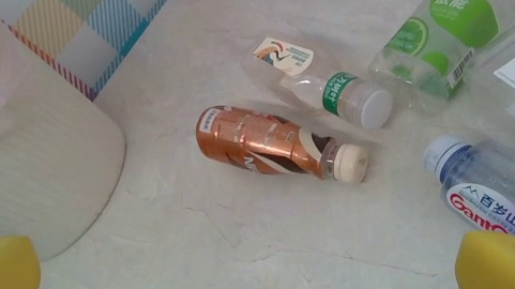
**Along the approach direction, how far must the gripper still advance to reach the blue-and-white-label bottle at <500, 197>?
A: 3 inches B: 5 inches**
B

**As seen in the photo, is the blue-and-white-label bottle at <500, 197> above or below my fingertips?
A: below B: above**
B

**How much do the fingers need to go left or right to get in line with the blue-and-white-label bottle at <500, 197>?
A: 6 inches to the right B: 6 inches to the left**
A

